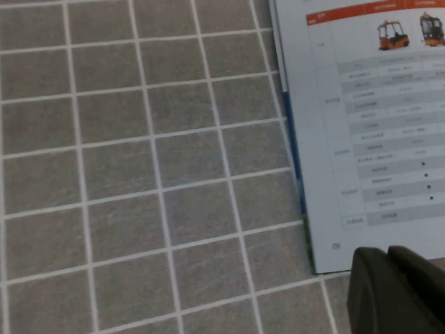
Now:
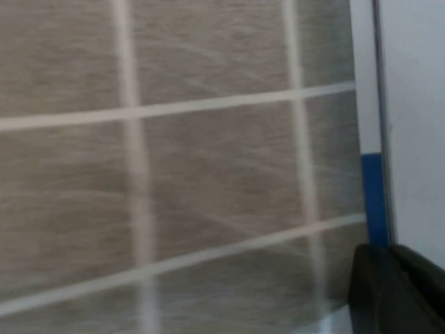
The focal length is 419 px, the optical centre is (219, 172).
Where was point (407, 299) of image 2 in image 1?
on the gripper
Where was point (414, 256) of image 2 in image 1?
on the gripper
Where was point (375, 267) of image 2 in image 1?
on the gripper
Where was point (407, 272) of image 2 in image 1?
on the gripper
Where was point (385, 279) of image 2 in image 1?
on the gripper
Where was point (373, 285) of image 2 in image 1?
on the gripper
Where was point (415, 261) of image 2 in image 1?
on the gripper
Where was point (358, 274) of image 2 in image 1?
on the gripper
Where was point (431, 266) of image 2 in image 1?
on the gripper
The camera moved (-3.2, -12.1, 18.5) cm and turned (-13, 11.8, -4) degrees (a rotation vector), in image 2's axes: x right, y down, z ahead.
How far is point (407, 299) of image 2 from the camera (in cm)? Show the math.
In image 1: it moves with the camera, so can't triangulate
Depth: about 8.3 cm
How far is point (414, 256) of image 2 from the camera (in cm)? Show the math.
In image 1: it moves with the camera, so can't triangulate
Depth: about 10.3 cm
